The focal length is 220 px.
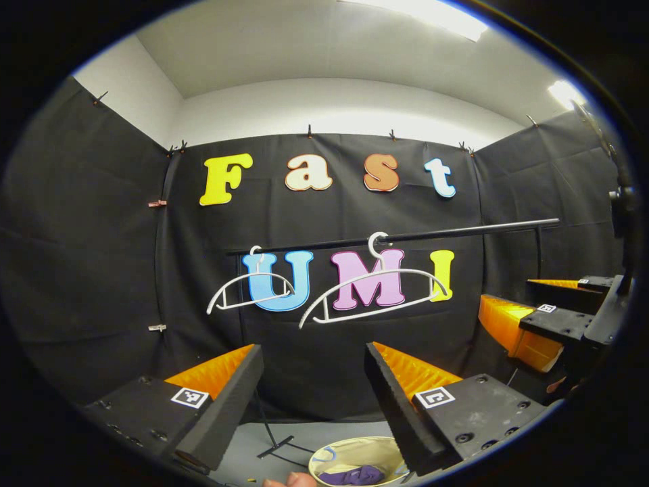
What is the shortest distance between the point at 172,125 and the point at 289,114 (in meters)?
1.168

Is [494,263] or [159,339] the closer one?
[159,339]

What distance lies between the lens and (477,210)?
1.028 meters

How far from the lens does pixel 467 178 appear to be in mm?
1048

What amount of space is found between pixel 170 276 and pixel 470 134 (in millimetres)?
2427

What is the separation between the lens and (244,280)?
0.925 meters

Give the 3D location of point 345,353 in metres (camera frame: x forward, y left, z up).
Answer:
(0.881, -0.105, -0.577)

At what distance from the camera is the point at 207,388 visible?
73 millimetres

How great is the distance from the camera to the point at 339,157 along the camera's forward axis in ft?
3.407

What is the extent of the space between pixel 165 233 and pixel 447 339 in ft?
5.251

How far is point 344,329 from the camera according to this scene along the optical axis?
892mm

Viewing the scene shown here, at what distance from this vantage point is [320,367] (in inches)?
34.38

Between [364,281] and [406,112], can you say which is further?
[406,112]

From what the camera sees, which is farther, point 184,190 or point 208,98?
point 208,98

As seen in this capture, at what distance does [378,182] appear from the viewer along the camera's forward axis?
1006mm

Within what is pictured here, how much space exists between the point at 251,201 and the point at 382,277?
2.383ft

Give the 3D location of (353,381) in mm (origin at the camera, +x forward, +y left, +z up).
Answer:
(869, -155, -784)

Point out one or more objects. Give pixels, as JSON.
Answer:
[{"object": "hamper", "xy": [324, 454]}]
